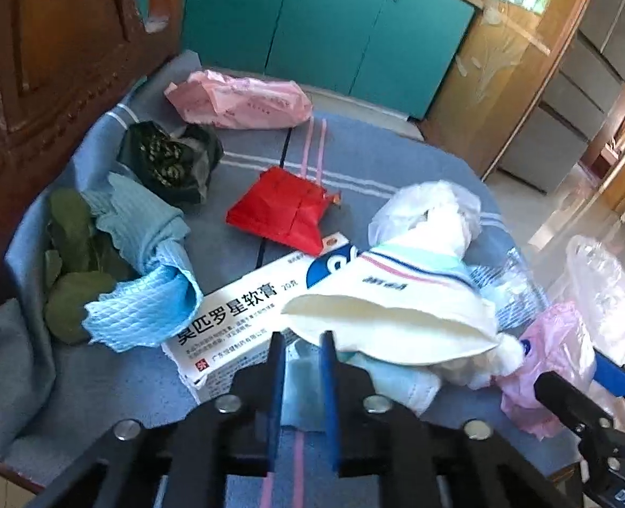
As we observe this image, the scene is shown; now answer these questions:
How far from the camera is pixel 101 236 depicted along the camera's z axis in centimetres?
16.0

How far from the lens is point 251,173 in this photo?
267 mm

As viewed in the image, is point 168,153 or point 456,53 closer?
point 168,153

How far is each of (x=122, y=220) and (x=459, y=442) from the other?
18.4cm

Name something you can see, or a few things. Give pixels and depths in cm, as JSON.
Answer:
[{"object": "paper cup", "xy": [395, 322], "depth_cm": 12.5}, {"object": "pale blue mask", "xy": [301, 381], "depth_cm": 13.1}, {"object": "chair seat", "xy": [368, 167], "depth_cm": 31.6}]

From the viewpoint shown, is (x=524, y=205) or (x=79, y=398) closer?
(x=79, y=398)

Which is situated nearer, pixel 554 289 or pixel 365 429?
pixel 365 429

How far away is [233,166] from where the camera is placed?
265mm

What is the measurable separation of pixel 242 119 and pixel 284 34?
4.134ft

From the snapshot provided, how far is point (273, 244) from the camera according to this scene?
224 millimetres

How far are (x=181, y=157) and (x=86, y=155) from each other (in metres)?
0.087

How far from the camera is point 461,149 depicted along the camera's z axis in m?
1.257

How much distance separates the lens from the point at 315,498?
120mm

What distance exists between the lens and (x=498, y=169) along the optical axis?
5.504 ft

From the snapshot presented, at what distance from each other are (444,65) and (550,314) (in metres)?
1.613

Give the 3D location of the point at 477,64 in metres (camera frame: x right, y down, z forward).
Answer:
(0.740, -0.842, 1.148)

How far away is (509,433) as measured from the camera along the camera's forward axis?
0.168 meters

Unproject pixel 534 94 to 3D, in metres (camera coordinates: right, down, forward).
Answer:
(0.764, -0.547, 0.832)
